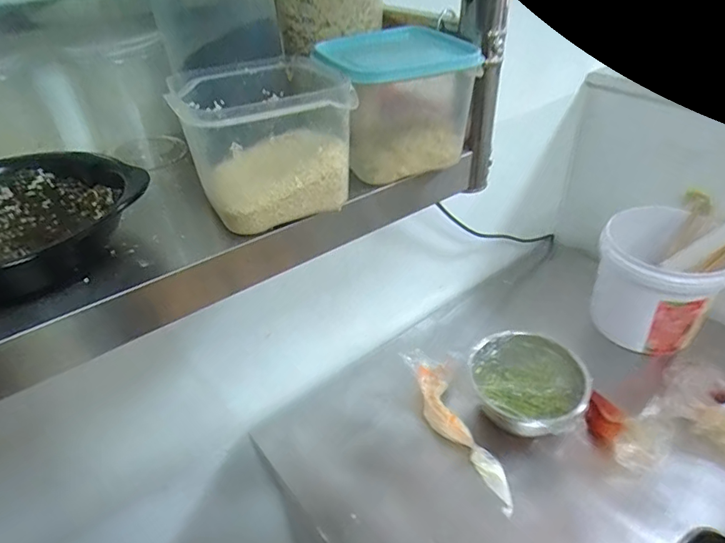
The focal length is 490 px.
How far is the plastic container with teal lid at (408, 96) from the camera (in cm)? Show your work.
Endpoints: (313, 55), (483, 55)
Real span ≈ 14.5 cm
Apparent span = 483 - 313 = 170 px
Distance from the camera = focal length * real span / apparent span = 490 * 14.5 / 170 = 41.8 cm
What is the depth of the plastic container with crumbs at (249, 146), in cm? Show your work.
Endpoints: (164, 100), (358, 100)
Real span ≈ 14.0 cm
Apparent span = 358 - 164 = 194 px
Distance from the camera = focal length * real span / apparent span = 490 * 14.0 / 194 = 35.4 cm
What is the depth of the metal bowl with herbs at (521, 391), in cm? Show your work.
Endpoints: (471, 382), (592, 382)
Real span ≈ 18.6 cm
Apparent span = 592 - 471 = 121 px
Distance from the camera = focal length * real span / apparent span = 490 * 18.6 / 121 = 75.3 cm
